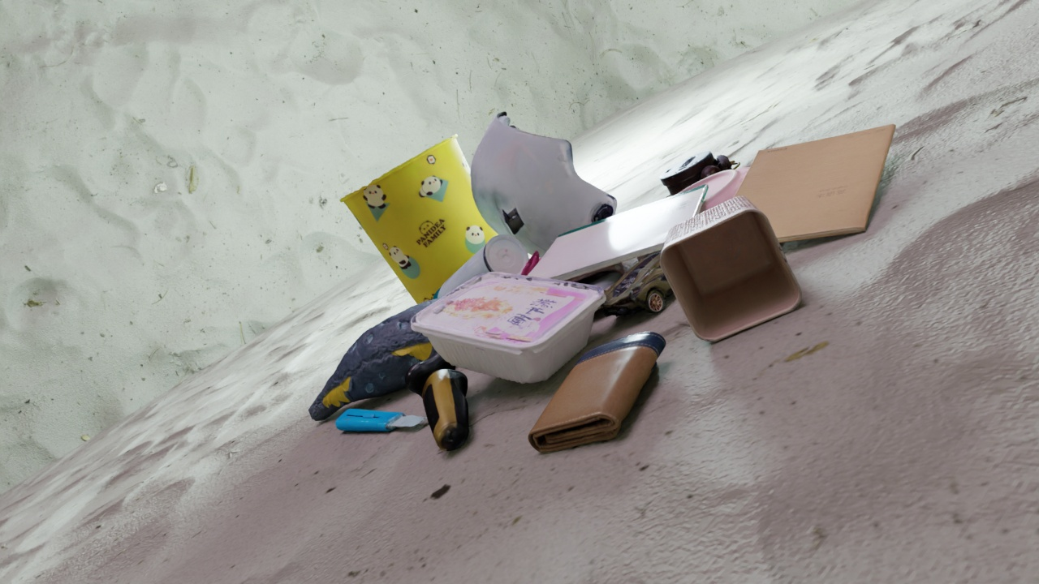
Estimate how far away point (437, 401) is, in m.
0.718
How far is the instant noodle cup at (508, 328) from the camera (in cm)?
76.6
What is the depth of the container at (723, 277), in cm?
64.1
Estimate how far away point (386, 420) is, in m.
0.859
